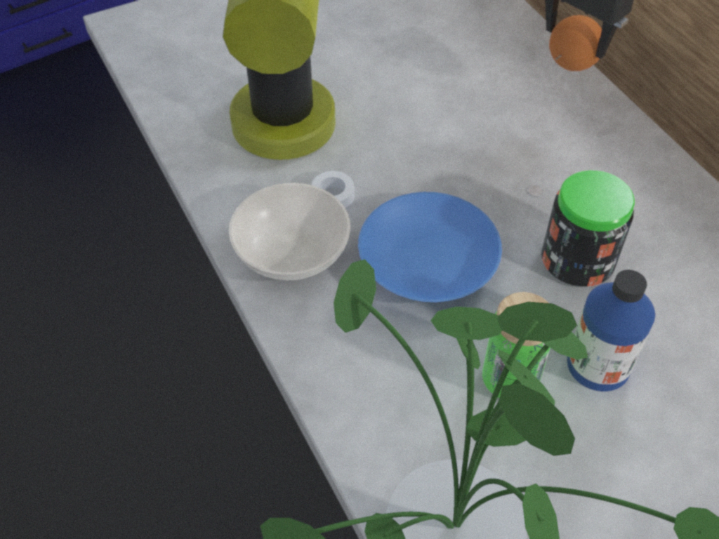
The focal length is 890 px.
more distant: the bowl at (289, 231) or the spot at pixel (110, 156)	the spot at pixel (110, 156)
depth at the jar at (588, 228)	3.1 ft
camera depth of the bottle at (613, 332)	2.8 ft
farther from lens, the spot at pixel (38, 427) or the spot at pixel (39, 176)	the spot at pixel (39, 176)
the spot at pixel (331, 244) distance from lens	3.4 ft
